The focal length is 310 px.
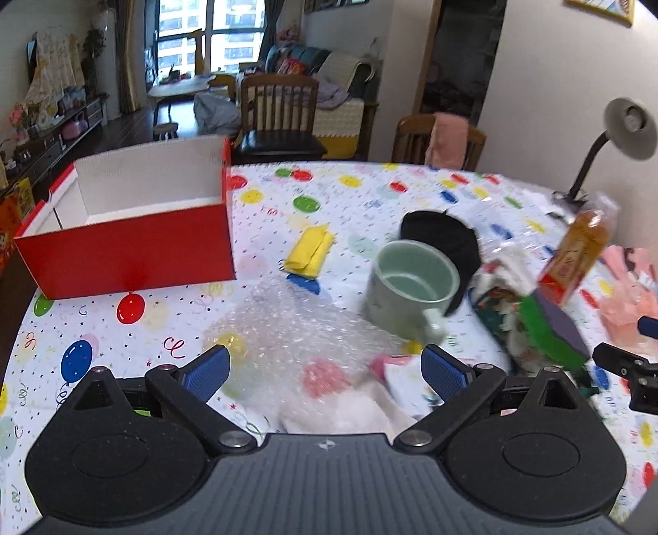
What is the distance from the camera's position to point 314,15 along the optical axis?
8.844 ft

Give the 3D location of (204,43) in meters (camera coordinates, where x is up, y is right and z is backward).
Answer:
(3.363, -1.758, -3.289)

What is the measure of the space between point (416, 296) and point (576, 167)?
34.37 inches

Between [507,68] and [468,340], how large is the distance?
1.163 metres

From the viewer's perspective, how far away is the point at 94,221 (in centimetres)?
40.7

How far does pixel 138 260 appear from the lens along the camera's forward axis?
0.292m

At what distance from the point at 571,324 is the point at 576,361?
4.6 cm

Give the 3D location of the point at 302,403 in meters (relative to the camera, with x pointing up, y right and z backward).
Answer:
(-0.110, -0.019, -0.248)

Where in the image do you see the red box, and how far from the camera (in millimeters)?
(123, 251), 276 millimeters

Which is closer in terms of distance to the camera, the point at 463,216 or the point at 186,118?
the point at 463,216

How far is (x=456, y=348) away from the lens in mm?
314

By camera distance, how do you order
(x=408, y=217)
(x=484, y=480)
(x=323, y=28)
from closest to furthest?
(x=484, y=480)
(x=408, y=217)
(x=323, y=28)

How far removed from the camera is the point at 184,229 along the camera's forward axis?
28.4cm

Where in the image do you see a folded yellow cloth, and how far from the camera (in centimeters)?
(308, 249), 37.6 centimeters

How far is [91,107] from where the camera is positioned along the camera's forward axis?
2483mm

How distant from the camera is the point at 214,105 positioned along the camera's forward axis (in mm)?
2035

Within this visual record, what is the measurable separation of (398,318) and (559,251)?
0.292 metres

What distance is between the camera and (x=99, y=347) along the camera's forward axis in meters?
0.260

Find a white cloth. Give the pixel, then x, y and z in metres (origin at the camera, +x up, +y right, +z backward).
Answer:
(342, 411), at (-0.106, 0.013, -0.223)

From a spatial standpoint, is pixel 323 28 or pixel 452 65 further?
pixel 452 65
